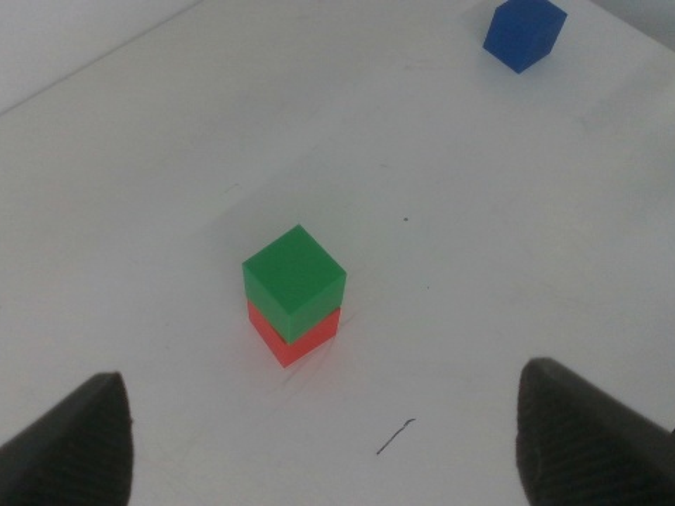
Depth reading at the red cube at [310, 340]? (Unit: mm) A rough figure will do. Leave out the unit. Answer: 474
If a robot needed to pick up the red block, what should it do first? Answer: Lift off the green cube
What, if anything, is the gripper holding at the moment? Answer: Nothing
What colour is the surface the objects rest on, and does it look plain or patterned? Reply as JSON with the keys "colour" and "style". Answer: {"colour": "white", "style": "plain"}
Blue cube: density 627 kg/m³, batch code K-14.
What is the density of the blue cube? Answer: 627 kg/m³
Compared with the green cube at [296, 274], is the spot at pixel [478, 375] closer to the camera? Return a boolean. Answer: False
